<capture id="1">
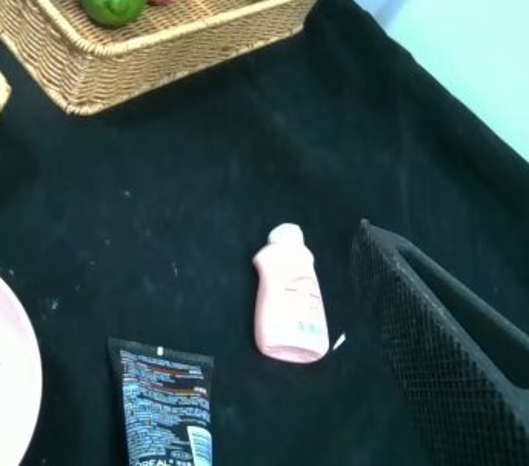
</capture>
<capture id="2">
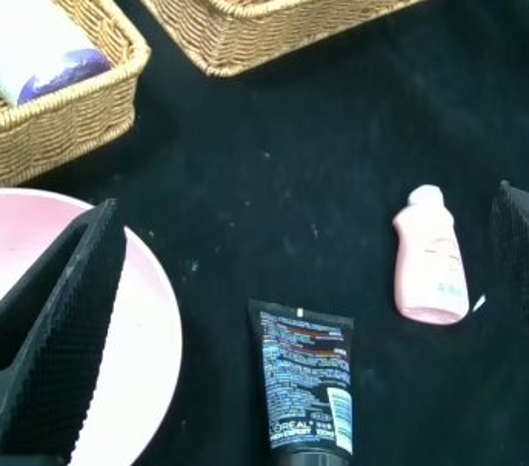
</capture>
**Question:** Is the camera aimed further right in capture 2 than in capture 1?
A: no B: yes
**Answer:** A: no

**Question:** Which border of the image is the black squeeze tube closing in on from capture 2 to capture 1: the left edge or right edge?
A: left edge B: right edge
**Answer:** A: left edge

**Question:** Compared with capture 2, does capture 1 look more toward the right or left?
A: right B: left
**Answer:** A: right

